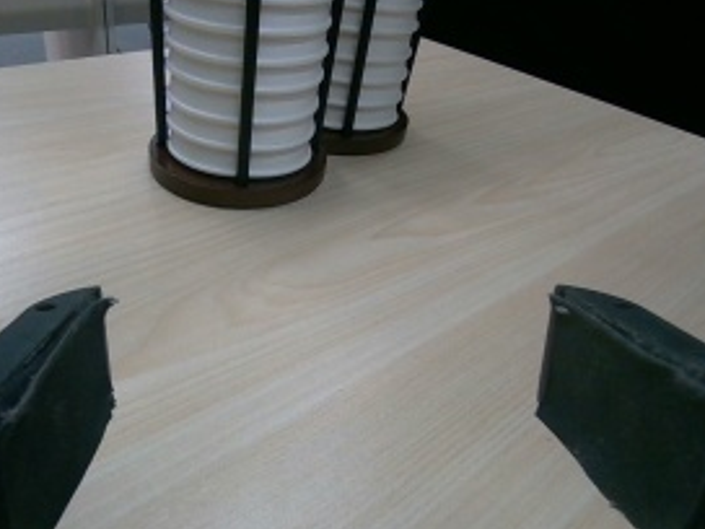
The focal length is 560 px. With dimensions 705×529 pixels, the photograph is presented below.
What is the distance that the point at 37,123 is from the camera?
34.3cm

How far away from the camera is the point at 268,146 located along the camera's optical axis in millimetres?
289

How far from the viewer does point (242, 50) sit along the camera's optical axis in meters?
0.255

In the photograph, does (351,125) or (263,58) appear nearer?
(263,58)

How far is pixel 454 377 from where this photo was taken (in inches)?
8.92

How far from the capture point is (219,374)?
0.205m

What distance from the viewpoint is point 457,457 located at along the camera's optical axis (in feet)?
0.641

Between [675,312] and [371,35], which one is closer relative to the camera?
[675,312]

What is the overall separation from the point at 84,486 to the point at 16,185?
0.193 meters

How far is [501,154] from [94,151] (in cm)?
27.5

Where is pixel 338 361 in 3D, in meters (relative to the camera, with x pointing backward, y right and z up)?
(-0.222, -0.006, -0.038)

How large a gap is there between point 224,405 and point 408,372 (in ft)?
0.241

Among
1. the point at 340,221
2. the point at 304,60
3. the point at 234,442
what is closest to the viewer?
the point at 234,442

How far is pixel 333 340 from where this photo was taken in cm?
23.1

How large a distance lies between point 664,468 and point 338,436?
132 millimetres

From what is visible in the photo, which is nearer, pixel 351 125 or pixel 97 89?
pixel 351 125

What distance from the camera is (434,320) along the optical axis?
253mm

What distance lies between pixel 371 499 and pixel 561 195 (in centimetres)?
26.2

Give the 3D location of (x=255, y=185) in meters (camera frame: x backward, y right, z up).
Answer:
(-0.297, -0.052, 0.042)

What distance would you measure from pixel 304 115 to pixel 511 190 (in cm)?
14.9

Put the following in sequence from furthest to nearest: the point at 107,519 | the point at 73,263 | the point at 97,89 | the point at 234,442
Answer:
the point at 97,89 > the point at 73,263 > the point at 234,442 > the point at 107,519

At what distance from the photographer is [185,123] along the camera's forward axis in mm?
282

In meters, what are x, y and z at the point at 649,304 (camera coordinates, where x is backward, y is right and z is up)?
(-0.291, 0.142, -0.020)
